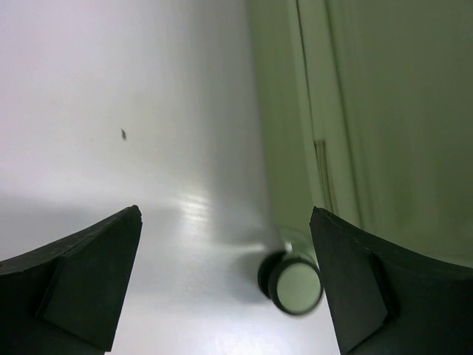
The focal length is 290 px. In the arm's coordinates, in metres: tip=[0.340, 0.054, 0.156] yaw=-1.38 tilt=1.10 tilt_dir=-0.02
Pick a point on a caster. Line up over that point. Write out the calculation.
Caster: at (288, 279)
Where the gripper would land: (176, 223)
Gap right in the image ≈ 0.101 m
Gap up in the image ≈ -0.054 m
Image right, in the arm's axes = (cos(yaw), sin(yaw)) = (cos(-1.38), sin(-1.38)) = (0.190, -0.982)
Image up, in the arm's axes = (-sin(yaw), cos(yaw)) = (0.982, 0.190)
Move = gap right × image right + gap up × image up = 0.101 × (0.190, -0.982) + (-0.054) × (0.982, 0.190) = (-0.034, -0.109) m
Target = tip + move = (0.340, 0.054) + (-0.034, -0.109) = (0.306, -0.055) m
Length of the move = √((-0.034)² + (-0.109)²) = 0.114 m
Already lined up (within 0.02 m)? 0.114 ≥ 0.02, so no
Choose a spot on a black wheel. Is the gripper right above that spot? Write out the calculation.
Black wheel: at (271, 260)
Where the gripper would land: (176, 223)
Gap right in the image ≈ 0.100 m
Gap up in the image ≈ -0.040 m
Image right, in the arm's axes = (cos(yaw), sin(yaw)) = (cos(-1.38), sin(-1.38)) = (0.190, -0.982)
Image up, in the arm's axes = (-sin(yaw), cos(yaw)) = (0.982, 0.190)
Move = gap right × image right + gap up × image up = 0.100 × (0.190, -0.982) + (-0.040) × (0.982, 0.190) = (-0.020, -0.106) m
Target = tip + move = (0.340, 0.054) + (-0.020, -0.106) = (0.320, -0.052) m
Length of the move = √((-0.020)² + (-0.106)²) = 0.108 m
Lined up (within 0.02 m)? 0.108 ≥ 0.02, so no
